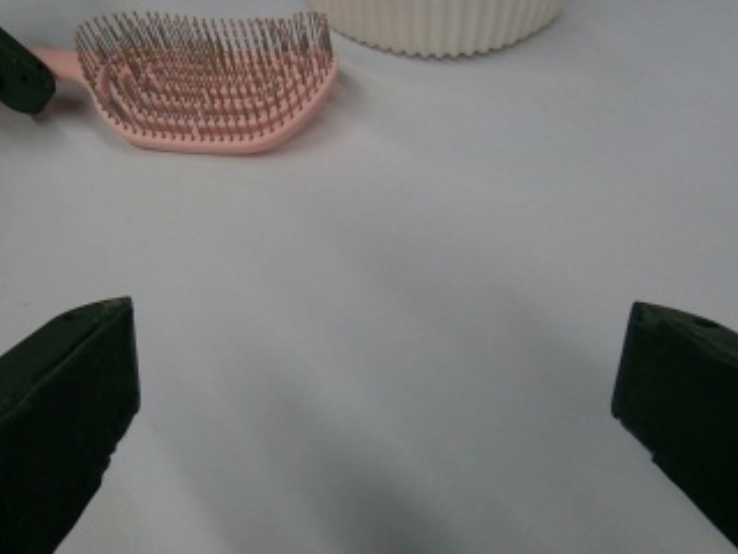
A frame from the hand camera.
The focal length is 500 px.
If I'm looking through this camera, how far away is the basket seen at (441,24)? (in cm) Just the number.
23.1
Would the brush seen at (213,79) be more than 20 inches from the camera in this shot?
no
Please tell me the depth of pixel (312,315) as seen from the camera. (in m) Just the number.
0.171
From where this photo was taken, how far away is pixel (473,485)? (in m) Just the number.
0.138
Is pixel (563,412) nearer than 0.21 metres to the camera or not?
yes
